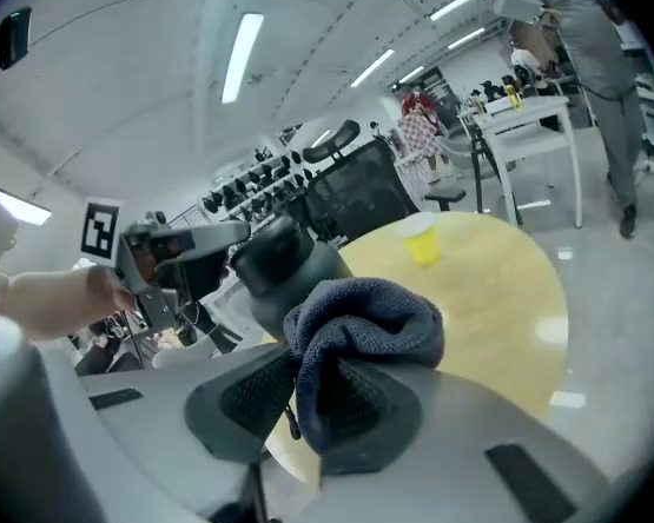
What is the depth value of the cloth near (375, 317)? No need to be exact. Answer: about 0.1 metres
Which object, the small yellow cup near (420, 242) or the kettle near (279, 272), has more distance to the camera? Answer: the small yellow cup
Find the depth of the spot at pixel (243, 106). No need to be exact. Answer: about 2.2 metres
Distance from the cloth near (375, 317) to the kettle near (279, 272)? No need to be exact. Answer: about 0.1 metres
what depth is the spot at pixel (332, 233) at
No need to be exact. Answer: about 2.1 metres
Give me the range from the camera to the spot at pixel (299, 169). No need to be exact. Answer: about 3.2 metres
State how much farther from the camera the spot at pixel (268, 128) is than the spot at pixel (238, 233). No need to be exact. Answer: about 3.1 metres
